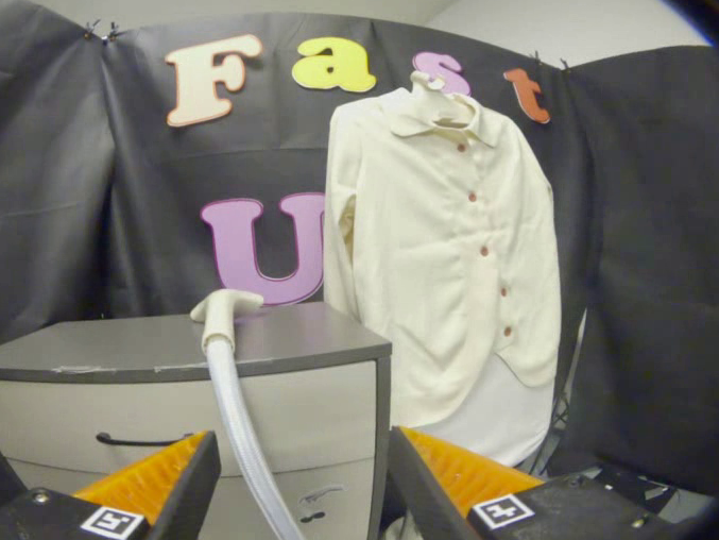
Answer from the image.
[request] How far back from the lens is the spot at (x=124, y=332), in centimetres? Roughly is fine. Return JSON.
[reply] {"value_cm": 41}
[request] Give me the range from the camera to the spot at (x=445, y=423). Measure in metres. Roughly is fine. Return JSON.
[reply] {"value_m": 0.50}
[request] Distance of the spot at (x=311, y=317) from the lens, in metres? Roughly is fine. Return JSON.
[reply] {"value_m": 0.48}
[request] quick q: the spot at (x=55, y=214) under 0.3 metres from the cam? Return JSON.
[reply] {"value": false}
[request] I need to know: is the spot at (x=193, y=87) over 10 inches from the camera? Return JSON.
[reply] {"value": true}
